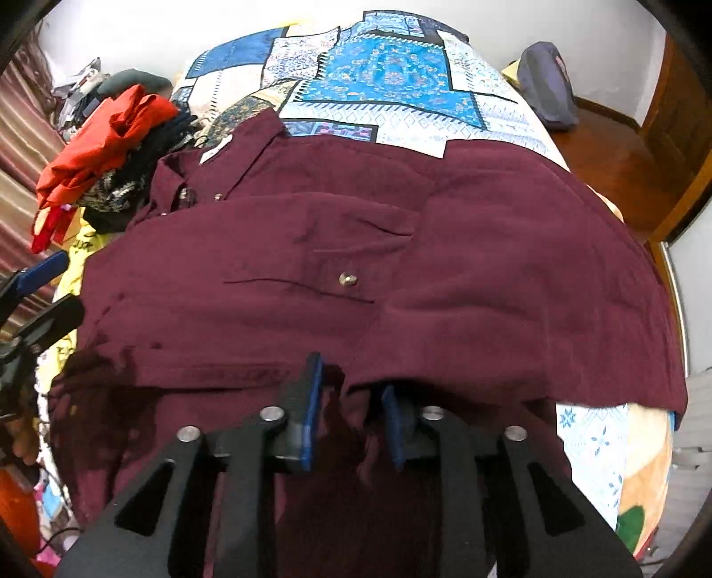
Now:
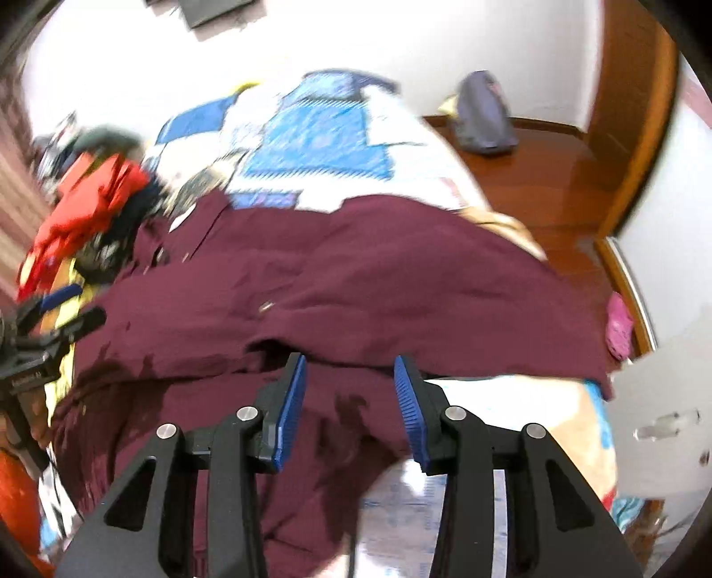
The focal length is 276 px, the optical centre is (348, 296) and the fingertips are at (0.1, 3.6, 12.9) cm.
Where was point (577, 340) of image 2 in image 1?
[670, 364]
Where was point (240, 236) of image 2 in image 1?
[299, 172]
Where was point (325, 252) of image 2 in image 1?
[447, 212]
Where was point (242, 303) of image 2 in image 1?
[309, 270]
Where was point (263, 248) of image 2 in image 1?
[334, 191]
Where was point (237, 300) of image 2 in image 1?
[300, 264]
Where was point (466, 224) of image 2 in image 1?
[601, 204]
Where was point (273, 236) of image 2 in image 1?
[347, 176]
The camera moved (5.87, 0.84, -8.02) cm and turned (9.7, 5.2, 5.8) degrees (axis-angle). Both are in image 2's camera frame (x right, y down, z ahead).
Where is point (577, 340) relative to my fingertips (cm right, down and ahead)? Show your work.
Same point in image 1: (670, 364)
Lens distortion: too large to triangulate
Estimated depth ≈ 19.6 cm
Right of the camera ≈ 22.4 cm
Down from the camera ≈ 4.3 cm
From the fingertips = (right, down, depth) - fingertips = (22.4, 4.3, 19.6) - (0.1, 3.6, 12.9) = (22.3, 0.7, 6.7) cm
Between the fingers? no
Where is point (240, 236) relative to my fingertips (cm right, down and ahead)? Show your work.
Same point in image 1: (299, 172)
Lens distortion: too large to triangulate
Estimated depth ≈ 31.0 cm
Right of the camera ≈ -12.9 cm
Down from the camera ≈ -7.2 cm
From the fingertips = (right, down, depth) - fingertips = (-12.9, -7.2, 31.0) - (0.1, 3.6, 12.9) = (-13.0, -10.8, 18.1) cm
Between the fingers? no
